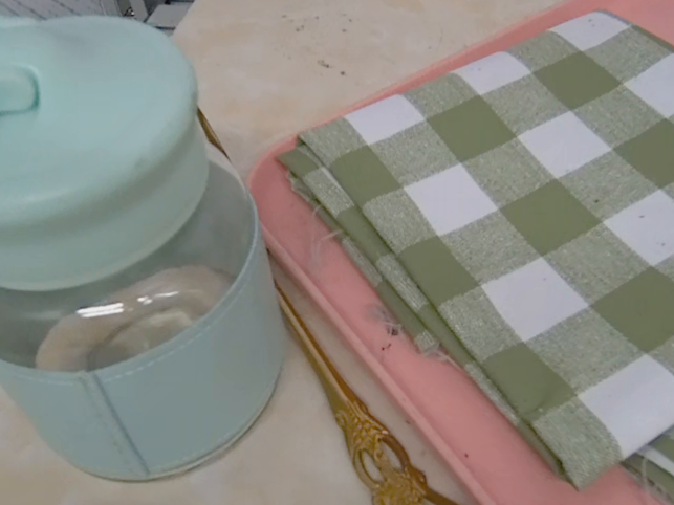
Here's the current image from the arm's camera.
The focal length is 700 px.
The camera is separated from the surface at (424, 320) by 21.0 centimetres.
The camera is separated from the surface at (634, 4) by 33.3 centimetres.
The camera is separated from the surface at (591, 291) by 21.0 centimetres.
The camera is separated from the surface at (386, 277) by 22.3 centimetres.
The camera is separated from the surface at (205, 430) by 18.4 centimetres.
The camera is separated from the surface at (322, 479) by 19.1 centimetres.
